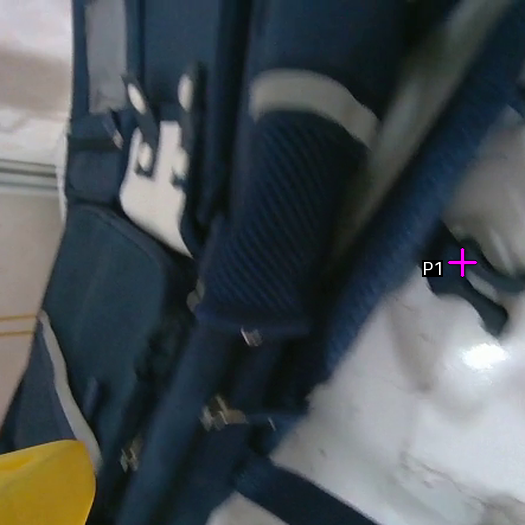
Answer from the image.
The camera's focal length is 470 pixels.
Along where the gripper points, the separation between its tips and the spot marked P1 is 3.8 in.
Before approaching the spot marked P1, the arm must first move 2.1 in to the right and 0.2 in up.
